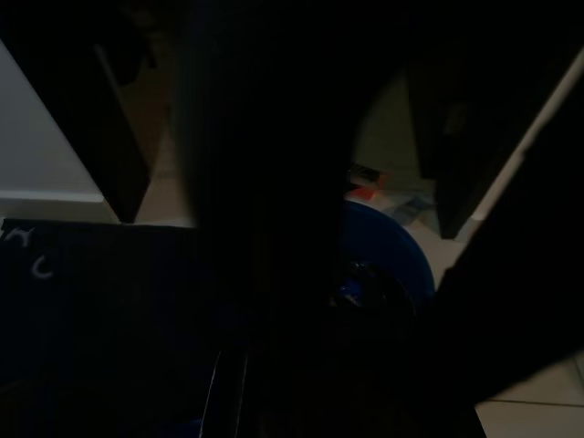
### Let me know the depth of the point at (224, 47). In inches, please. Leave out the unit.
3

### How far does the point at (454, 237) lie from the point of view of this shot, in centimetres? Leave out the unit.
82

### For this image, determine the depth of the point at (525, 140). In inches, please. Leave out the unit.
23

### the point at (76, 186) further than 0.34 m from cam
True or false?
true

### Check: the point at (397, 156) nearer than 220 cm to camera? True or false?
true

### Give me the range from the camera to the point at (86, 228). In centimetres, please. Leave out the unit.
86

